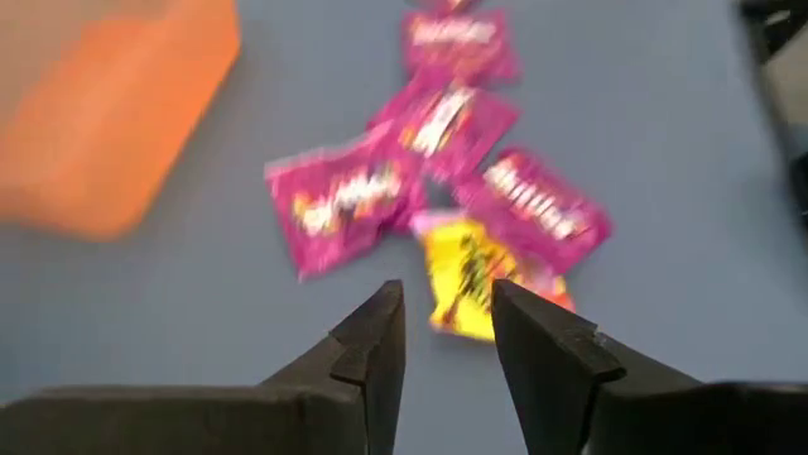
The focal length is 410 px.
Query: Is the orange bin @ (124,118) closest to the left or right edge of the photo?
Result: left
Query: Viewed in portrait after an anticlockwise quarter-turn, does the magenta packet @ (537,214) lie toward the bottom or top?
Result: top
